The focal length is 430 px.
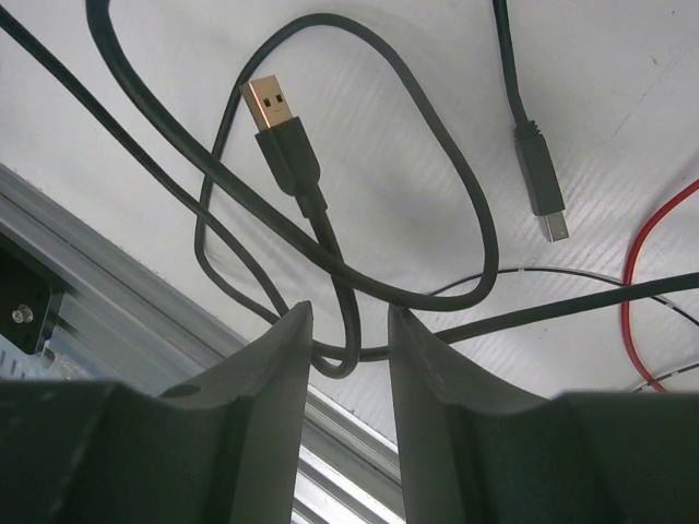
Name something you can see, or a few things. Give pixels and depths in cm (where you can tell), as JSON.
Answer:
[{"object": "smaller plug", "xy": [546, 201], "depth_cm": 19.5}, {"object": "red wire", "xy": [630, 263]}, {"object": "gold USB-A plug", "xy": [270, 106], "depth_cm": 10.8}]

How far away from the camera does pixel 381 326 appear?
23.8 centimetres

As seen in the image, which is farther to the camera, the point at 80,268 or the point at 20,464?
the point at 80,268

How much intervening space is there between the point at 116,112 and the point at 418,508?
27.3cm

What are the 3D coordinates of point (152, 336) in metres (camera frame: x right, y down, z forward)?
(-0.137, 0.049, 0.287)

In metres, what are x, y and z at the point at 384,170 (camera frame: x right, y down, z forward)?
(0.016, -0.048, 0.221)

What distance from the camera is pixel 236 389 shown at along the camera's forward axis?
77mm

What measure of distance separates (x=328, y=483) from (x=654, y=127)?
259mm

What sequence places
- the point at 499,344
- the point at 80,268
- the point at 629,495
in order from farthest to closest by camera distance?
the point at 80,268 > the point at 499,344 > the point at 629,495

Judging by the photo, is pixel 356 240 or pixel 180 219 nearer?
pixel 356 240

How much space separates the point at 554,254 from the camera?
8.12 inches

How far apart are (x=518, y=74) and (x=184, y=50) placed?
7.02 inches

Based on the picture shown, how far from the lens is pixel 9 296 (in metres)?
0.303

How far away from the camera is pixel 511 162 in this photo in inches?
8.01

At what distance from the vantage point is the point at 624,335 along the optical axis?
204mm

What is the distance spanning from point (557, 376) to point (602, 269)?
0.058 m

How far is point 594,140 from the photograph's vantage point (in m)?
0.193

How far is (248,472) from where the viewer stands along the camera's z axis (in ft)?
0.216
